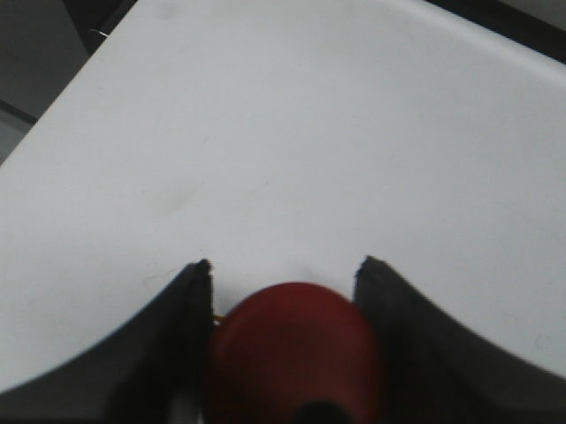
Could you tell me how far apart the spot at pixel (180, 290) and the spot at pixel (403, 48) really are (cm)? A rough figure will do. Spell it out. Seventeen centimetres
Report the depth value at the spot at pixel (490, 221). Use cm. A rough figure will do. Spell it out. Nineteen centimetres
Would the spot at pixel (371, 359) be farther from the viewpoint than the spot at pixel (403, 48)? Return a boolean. False
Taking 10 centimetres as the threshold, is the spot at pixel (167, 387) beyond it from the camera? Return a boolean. False
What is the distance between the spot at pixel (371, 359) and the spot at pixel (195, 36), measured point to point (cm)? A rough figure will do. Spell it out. Seventeen centimetres
